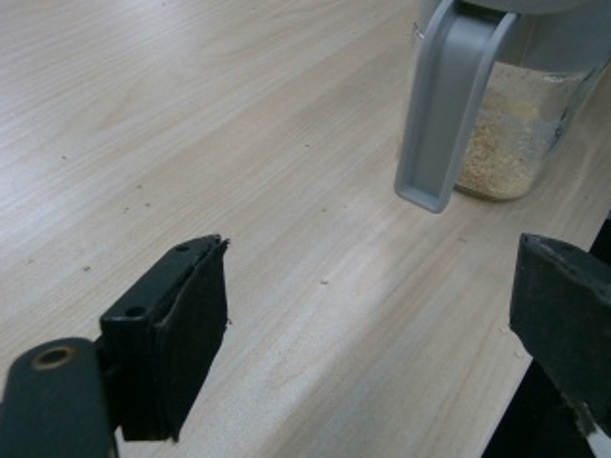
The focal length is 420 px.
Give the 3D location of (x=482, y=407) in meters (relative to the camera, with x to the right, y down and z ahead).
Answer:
(0.061, 0.061, 0.137)

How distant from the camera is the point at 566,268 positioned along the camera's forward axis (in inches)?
3.06

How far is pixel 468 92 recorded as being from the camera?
0.126m

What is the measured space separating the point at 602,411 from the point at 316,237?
131 millimetres

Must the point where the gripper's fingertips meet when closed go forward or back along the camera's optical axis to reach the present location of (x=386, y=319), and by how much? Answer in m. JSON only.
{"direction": "forward", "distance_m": 0.047}

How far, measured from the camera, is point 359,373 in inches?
5.82

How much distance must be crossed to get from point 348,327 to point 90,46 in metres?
0.275

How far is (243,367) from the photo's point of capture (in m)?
0.152

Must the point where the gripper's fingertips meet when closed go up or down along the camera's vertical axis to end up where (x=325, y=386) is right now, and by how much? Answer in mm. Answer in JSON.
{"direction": "down", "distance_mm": 48}

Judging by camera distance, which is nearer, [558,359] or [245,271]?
[558,359]

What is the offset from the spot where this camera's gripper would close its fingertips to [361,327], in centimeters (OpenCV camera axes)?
(0.4, 3.0, 4.6)

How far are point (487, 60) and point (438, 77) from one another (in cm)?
1.6

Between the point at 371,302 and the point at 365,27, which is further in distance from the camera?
the point at 365,27

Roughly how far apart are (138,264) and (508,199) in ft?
0.564

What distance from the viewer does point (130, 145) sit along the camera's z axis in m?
0.232

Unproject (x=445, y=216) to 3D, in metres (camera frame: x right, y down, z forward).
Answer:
(0.066, -0.006, 0.189)

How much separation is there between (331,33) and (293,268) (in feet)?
0.666

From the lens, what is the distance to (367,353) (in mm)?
152

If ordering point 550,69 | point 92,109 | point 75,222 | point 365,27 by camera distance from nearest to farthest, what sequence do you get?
point 550,69 < point 75,222 < point 92,109 < point 365,27

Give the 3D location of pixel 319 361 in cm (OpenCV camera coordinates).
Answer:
(0.5, 4.9, 15.2)

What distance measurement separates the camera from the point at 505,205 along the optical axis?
0.627ft

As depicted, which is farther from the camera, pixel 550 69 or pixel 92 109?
pixel 92 109

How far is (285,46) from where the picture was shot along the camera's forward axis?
0.292m

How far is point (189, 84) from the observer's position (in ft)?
0.872

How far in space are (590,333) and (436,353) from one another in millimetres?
84

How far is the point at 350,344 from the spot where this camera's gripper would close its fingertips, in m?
0.056

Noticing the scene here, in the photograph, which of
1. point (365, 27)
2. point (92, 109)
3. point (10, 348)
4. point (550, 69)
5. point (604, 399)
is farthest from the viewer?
point (365, 27)
